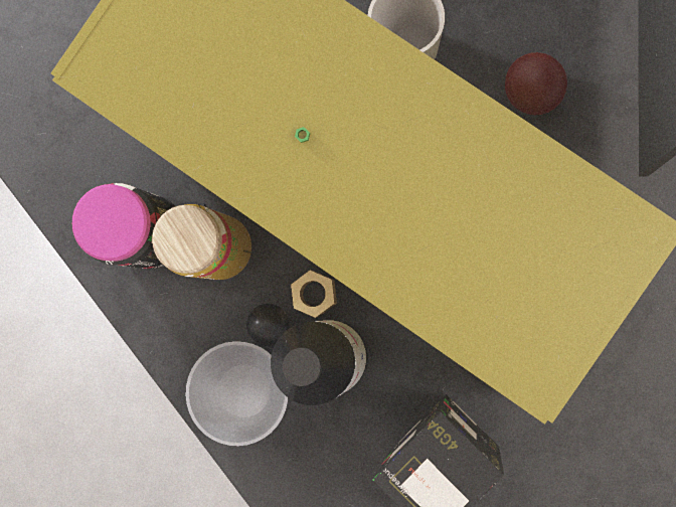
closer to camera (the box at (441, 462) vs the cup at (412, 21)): the box
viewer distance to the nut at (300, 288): 1.057 m
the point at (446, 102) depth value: 0.800 m
